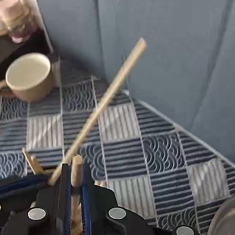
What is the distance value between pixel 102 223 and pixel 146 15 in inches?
10.66

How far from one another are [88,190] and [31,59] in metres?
0.417

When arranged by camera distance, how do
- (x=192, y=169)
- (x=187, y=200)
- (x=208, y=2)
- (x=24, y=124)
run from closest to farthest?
1. (x=208, y=2)
2. (x=187, y=200)
3. (x=192, y=169)
4. (x=24, y=124)

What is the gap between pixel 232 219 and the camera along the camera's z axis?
329 millimetres

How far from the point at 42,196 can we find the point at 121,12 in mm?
287

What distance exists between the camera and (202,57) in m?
0.269

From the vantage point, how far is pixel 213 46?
243 mm

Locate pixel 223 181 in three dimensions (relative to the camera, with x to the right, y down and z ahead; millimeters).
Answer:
(204, 116, 370)

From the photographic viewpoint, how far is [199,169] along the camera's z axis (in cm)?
38.6

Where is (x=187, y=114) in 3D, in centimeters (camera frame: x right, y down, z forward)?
(12.5, -0.5, 37.9)

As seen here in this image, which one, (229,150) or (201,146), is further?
(201,146)

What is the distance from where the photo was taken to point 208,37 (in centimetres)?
24.0

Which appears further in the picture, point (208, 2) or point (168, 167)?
point (168, 167)

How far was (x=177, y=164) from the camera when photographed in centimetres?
39.1

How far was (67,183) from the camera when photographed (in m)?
0.101

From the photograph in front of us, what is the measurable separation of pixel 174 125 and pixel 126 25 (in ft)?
0.695

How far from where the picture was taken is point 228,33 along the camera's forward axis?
0.709 ft
